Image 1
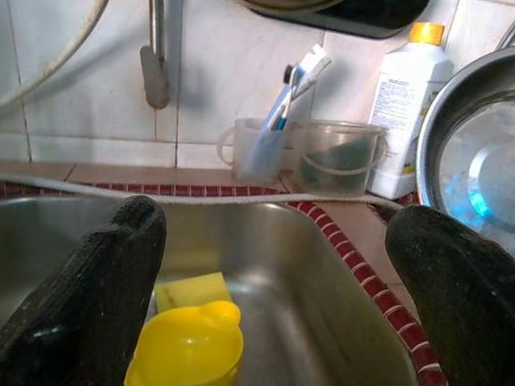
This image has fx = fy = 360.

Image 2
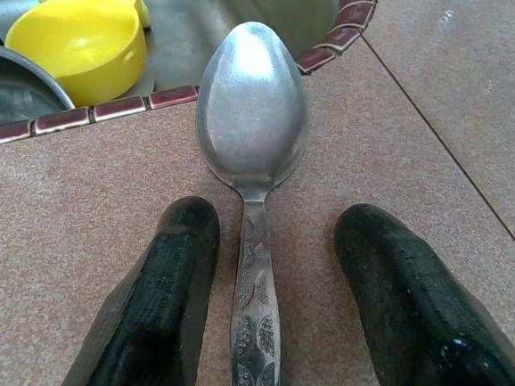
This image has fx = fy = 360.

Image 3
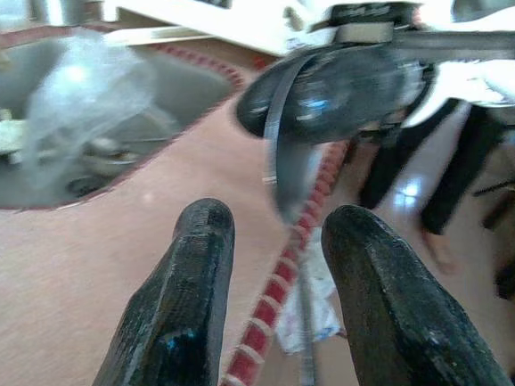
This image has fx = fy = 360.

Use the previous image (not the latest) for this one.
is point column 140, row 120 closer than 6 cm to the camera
no

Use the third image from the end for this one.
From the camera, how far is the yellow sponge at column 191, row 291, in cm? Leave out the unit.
46.8

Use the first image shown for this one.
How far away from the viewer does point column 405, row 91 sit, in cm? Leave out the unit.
45.6

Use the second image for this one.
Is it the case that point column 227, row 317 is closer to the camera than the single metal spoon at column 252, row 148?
yes

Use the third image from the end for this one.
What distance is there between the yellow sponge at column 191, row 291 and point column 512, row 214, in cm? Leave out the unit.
36.7

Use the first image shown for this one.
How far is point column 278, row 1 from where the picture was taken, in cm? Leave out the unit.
41.4

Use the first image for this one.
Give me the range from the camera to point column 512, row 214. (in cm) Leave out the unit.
21.1

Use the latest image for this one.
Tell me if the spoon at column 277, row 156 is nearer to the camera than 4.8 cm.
no

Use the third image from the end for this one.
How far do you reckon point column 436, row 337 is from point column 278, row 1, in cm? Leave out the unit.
42.0

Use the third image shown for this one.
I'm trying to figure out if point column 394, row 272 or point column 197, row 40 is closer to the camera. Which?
point column 394, row 272

